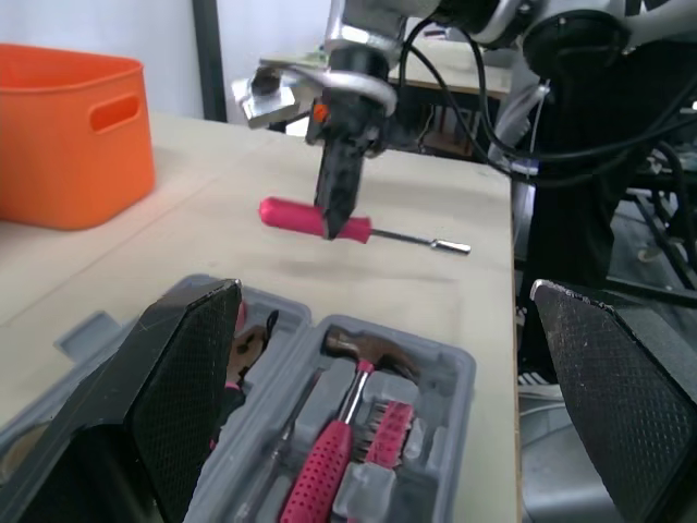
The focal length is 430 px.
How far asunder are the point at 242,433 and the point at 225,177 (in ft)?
1.361

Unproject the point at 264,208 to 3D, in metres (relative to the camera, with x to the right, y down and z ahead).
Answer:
(-0.063, -0.038, 0.313)

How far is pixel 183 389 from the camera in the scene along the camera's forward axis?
6.9 cm

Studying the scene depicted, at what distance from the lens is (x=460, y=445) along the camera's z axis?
255mm

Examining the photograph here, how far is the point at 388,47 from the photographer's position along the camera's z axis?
0.311 metres

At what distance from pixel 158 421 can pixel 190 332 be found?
1.5cm

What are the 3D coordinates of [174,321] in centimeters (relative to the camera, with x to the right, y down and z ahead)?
(-2.9, 1.0, 7.1)

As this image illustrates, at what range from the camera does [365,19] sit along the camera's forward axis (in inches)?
11.89

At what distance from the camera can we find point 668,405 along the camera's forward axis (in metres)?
0.060

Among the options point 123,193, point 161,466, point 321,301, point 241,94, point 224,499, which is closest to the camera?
point 161,466

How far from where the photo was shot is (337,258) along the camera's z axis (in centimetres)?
43.2

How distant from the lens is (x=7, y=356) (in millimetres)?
302

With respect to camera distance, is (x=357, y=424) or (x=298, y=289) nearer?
(x=357, y=424)

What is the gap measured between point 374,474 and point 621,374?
0.192 metres

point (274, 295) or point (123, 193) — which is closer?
point (274, 295)

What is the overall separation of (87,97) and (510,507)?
0.473m

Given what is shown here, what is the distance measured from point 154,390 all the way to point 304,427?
0.697 ft

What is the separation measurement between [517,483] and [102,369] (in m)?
0.260

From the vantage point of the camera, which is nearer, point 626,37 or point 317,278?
point 626,37

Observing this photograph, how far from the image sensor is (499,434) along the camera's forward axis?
0.913ft

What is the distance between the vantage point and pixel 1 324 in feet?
1.083

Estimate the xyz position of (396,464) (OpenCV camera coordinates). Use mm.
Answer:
(26, 114, 238)

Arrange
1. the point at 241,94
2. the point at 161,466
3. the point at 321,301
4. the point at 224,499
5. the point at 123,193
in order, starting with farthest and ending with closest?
the point at 123,193 → the point at 321,301 → the point at 241,94 → the point at 224,499 → the point at 161,466
